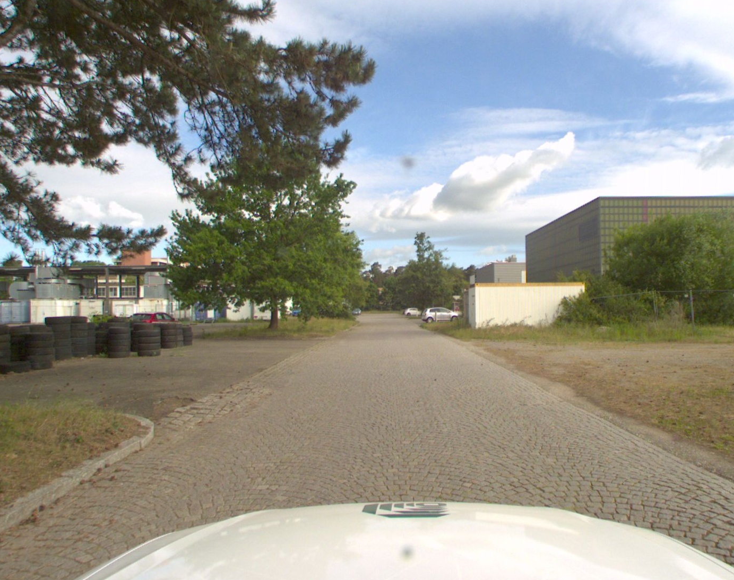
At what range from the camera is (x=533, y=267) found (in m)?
61.3

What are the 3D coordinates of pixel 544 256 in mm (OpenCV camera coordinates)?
(20158, -3698, 56963)

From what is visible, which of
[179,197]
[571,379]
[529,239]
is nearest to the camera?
[179,197]

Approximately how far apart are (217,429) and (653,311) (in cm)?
2684

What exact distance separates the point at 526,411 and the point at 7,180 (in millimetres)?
9259

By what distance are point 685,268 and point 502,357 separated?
1691 centimetres

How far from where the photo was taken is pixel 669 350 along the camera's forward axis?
16.0 meters

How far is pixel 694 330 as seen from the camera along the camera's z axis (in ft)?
70.6

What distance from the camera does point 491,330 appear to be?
25556mm

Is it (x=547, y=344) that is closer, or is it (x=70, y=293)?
(x=547, y=344)

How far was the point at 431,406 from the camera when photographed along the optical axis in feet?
25.8

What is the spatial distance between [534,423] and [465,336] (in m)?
18.6

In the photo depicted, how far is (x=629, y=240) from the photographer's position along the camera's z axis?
31.6 meters

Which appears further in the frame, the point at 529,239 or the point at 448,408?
the point at 529,239

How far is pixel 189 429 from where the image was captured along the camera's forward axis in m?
6.92

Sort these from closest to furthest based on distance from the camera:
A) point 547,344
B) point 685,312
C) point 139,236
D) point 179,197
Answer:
point 179,197
point 139,236
point 547,344
point 685,312

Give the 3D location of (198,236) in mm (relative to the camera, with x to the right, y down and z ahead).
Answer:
(-7771, -2430, 24766)

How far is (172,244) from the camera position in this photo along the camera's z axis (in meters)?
29.5

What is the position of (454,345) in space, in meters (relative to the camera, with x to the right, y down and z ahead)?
(3.54, 2.19, 20.21)

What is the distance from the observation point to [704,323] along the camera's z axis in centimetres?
2579

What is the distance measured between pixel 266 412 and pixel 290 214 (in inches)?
971

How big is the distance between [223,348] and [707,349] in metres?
17.7

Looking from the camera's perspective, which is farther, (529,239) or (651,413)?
(529,239)
